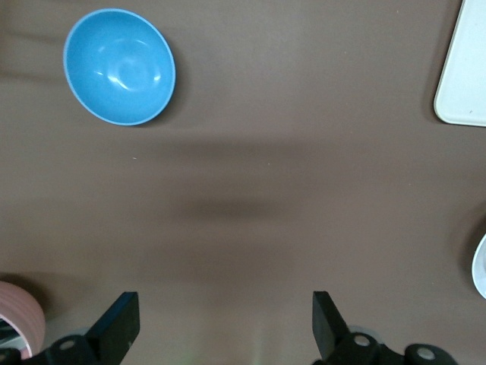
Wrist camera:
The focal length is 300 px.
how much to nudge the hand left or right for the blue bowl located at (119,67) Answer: 0.161 metres left
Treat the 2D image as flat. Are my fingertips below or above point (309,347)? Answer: Above
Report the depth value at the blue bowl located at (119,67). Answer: 0.396 metres
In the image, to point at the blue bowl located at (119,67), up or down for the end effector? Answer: Up
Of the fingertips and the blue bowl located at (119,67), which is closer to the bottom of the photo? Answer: The fingertips
